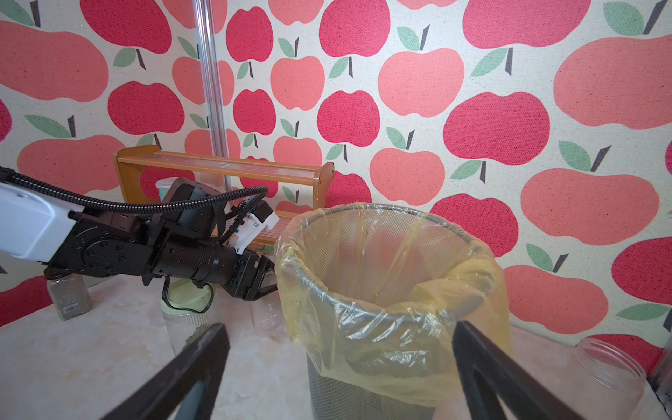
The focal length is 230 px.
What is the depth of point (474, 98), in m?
0.505
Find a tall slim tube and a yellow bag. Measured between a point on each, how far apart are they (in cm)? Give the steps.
Tall slim tube: at (607, 371), depth ≈ 25.8 cm
Yellow bag: at (382, 283), depth ≈ 41.8 cm
Difference in the image plane ≈ 22.0 cm
Depth difference = 41.8 − 25.8 = 16.0 cm
Total distance = √(difference in the image plane² + depth difference²) = √(22.0² + 16.0²) = 27.2 cm
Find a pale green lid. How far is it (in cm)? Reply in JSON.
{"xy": [187, 302], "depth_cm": 37.2}
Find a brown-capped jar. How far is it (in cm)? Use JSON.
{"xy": [69, 298], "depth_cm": 48.8}
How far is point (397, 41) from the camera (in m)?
0.544
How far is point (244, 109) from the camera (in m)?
0.797
